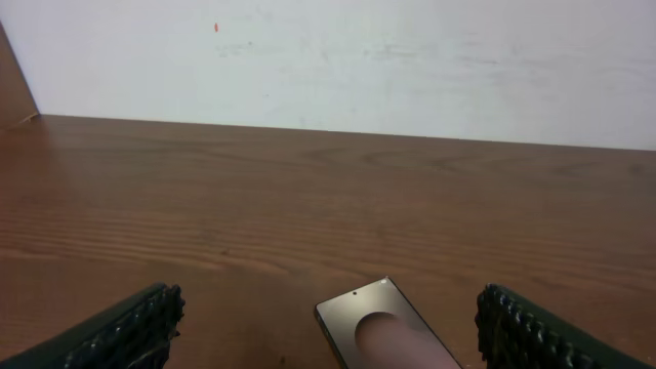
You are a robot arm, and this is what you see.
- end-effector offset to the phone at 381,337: Right: 4.0 cm, then down: 14.6 cm, then forward: 10.7 cm
